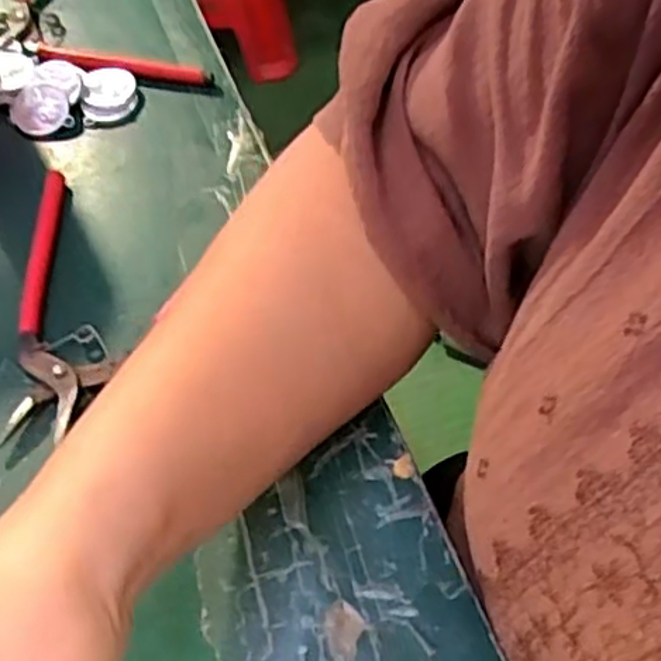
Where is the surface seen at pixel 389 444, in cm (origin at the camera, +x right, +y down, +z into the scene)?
(2.4, 4.7, 33.5)

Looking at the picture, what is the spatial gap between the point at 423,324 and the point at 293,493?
83 millimetres

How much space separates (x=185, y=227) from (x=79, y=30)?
17.7 centimetres

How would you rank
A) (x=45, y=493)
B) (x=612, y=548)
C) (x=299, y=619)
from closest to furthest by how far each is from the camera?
(x=612, y=548) < (x=45, y=493) < (x=299, y=619)

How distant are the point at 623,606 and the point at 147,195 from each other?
0.307 metres

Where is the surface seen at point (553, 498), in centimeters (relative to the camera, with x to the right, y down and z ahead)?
(6.2, 4.7, 22.4)

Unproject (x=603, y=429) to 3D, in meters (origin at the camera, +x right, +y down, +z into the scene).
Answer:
(0.073, 0.026, 0.215)

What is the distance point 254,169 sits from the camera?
43.4cm

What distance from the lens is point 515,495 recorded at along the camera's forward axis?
235mm

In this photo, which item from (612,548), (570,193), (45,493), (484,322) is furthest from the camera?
(484,322)

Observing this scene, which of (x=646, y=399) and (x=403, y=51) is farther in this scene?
(x=403, y=51)

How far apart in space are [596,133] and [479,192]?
2.01 inches

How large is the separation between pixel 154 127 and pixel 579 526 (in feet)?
1.075

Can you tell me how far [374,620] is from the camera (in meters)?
0.292

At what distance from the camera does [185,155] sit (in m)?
0.438

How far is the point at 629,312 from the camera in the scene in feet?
0.697

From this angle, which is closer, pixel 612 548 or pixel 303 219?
pixel 612 548

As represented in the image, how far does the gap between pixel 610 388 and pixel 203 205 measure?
259 mm

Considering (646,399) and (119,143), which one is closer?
(646,399)

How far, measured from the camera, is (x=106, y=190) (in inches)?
16.78

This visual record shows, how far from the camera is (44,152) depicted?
45.0 centimetres

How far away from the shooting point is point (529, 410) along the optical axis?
0.236m

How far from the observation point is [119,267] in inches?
15.49
